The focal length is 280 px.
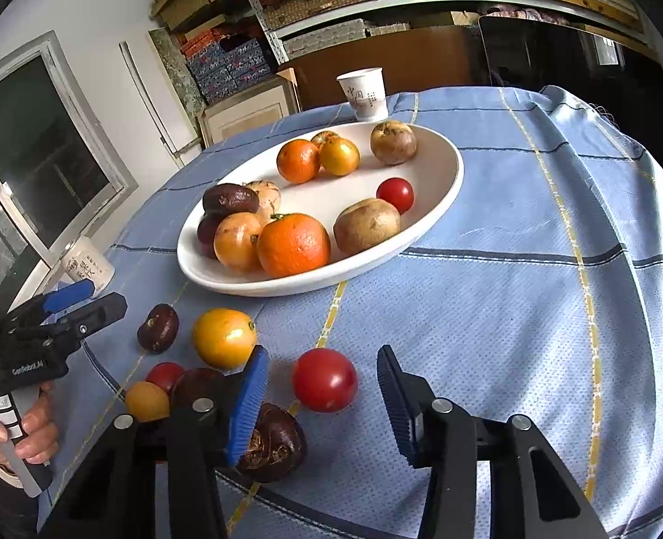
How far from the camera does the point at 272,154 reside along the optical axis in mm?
321

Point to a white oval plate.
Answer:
[449,172]

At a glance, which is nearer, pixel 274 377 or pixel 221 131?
pixel 274 377

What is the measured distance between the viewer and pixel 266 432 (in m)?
0.106

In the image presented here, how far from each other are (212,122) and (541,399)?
170.2 centimetres

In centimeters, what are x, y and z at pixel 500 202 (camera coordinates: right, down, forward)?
(13.4, -5.4, 18.8)

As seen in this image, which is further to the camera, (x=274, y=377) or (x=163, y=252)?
(x=163, y=252)

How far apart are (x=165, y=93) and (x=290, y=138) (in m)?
1.340

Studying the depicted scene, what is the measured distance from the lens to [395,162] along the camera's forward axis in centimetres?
24.9

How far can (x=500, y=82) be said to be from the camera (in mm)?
747

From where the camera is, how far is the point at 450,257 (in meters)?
0.169

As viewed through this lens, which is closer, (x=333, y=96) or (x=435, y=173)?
(x=435, y=173)

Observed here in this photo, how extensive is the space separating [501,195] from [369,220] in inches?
5.13

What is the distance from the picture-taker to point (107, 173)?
40.67 inches

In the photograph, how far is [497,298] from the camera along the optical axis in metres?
0.138

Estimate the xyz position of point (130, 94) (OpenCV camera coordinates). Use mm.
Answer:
(-1046, -943, 969)

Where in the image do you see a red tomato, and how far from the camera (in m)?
(325,379), 0.113 m

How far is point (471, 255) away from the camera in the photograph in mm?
164

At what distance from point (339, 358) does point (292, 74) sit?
1355 mm
